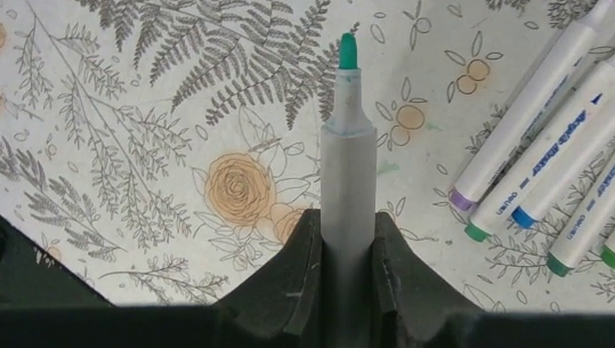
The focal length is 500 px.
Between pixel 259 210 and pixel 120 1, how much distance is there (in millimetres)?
131

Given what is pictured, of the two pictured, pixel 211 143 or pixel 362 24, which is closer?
pixel 362 24

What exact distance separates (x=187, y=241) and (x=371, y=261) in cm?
18.5

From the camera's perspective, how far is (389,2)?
0.217m

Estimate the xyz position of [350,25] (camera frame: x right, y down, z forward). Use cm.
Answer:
(2.0, -6.8, 22.5)

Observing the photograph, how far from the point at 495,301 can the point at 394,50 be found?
12.8cm

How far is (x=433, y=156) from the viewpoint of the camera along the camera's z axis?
0.739ft

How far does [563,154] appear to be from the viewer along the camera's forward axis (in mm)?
197

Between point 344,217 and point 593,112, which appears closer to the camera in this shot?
point 344,217

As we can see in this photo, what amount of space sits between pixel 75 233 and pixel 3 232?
5.6cm

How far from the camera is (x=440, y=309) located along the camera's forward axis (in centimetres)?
7.6

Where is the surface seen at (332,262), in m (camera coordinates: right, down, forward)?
(0.006, 0.021, 0.115)

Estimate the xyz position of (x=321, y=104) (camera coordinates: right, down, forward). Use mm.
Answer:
(7, -34, 238)

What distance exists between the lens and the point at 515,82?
0.676 ft

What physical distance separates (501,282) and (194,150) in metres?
0.169

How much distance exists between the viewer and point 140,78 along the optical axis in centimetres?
26.9

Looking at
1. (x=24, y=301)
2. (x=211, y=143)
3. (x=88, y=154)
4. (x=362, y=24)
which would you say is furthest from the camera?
(x=24, y=301)

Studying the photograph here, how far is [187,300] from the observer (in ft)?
0.952

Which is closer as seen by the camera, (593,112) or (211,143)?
(593,112)

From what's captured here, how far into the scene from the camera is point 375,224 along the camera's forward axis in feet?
0.415

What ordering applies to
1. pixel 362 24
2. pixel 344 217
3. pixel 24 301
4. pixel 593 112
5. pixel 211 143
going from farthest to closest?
pixel 24 301, pixel 211 143, pixel 362 24, pixel 593 112, pixel 344 217

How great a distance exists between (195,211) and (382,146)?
0.111 m

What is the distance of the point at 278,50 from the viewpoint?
240 millimetres
